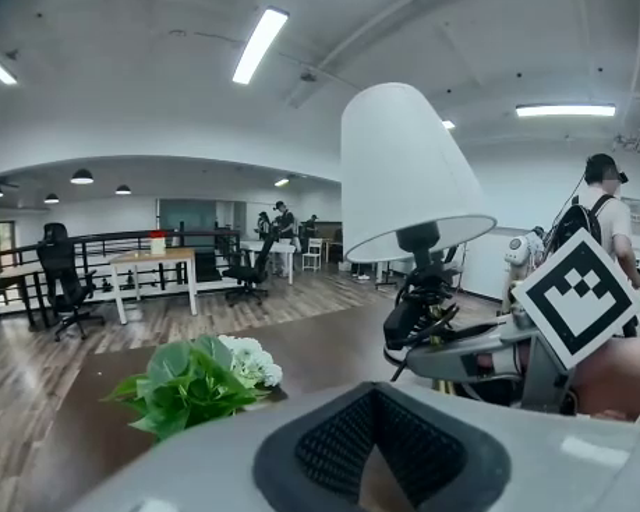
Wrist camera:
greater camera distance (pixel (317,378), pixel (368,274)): pixel (368,274)
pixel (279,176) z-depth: 4.96 m
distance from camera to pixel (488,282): 2.90 m
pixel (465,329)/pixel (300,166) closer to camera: pixel (465,329)
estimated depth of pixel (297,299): 3.09 m
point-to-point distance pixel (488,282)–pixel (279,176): 4.97 m
